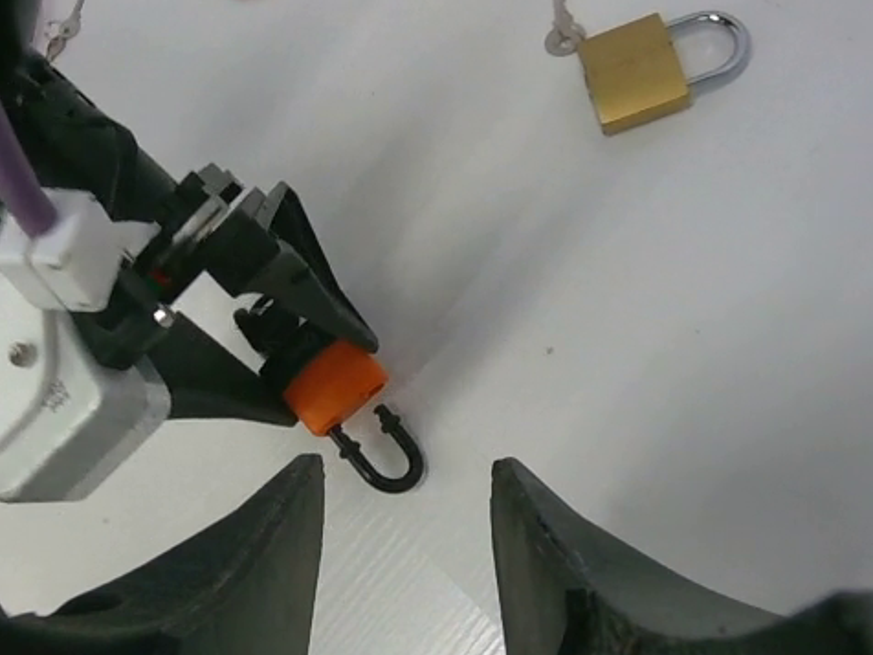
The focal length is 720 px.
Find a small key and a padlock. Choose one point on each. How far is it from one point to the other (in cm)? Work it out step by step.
Small key: pixel (563, 39), depth ≈ 35.7 cm
Padlock: pixel (637, 83), depth ≈ 32.2 cm
Offset across the image ≈ 4.5 cm
Depth offset = 35.7 - 32.2 = 3.5 cm
Total distance = √(offset across the image² + depth offset²) = √(4.5² + 3.5²) = 5.7 cm
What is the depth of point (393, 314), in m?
0.351
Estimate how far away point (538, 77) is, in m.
0.356
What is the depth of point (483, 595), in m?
0.306
